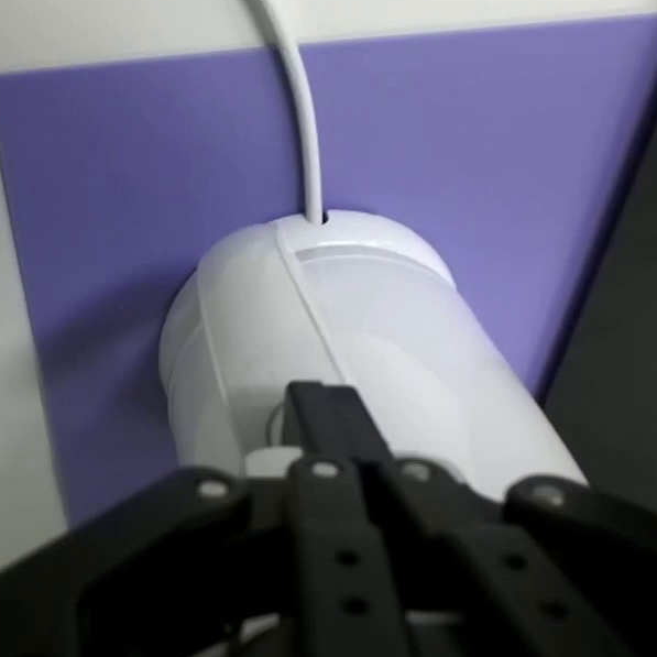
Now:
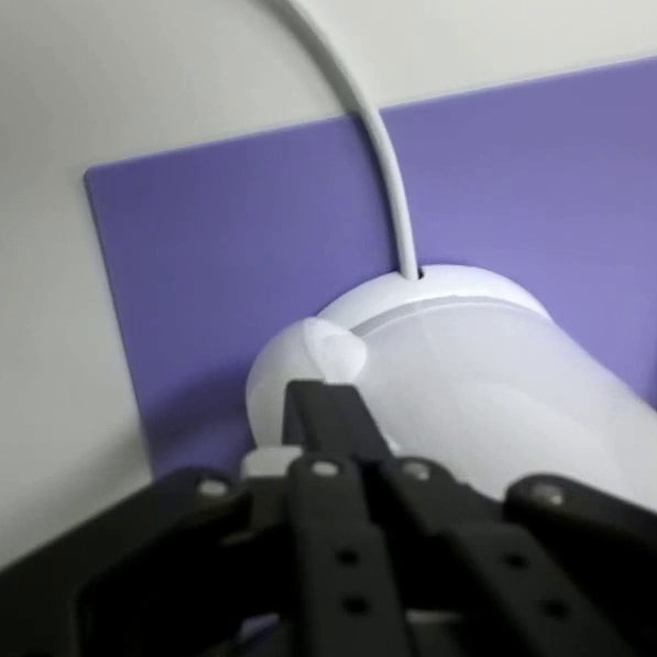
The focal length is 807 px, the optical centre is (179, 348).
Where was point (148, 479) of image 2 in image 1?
[39, 404]
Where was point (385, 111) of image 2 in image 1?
[304, 47]
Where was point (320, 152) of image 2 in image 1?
[235, 84]
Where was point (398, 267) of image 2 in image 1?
[303, 210]
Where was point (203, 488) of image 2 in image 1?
on the gripper
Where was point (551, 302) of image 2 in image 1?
[453, 259]
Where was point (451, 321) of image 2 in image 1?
[346, 274]
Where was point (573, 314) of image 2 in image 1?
[473, 271]
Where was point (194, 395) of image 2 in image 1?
[90, 320]
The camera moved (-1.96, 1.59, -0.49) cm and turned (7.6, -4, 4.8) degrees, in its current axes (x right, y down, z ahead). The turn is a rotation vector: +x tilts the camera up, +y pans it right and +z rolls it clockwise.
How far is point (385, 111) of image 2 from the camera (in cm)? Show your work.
In image 1: (304, 47)
Lens distortion: small
With the camera's turn undone = (304, 47) rotated by (-7.6, 4, -4.8) degrees = (336, 150)
Shift in x = 336 - 385 = -49 px
Pixels from centre = 336 - 179 = 157 px
Depth = (focal length * move right - pixels from centre * move ahead) / shift = (807 * (-1.96) - 157 * (-0.49)) / (-49) = (-1581.72 - (-76.93)) / (-49) = -1504.79 / (-49) = 30.7 cm
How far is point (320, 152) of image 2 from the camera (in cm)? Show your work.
In image 1: (235, 84)
Lens distortion: small
With the camera's turn undone = (235, 84) rotated by (-7.6, 4, -4.8) degrees = (272, 191)
Shift in x = 272 - 320 = -48 px
Pixels from centre = 272 - 179 = 93 px
Depth = (focal length * move right - pixels from centre * move ahead) / shift = (807 * (-1.96) - 93 * (-0.49)) / (-48) = (-1581.72 - (-45.57)) / (-48) = -1536.15 / (-48) = 32.0 cm
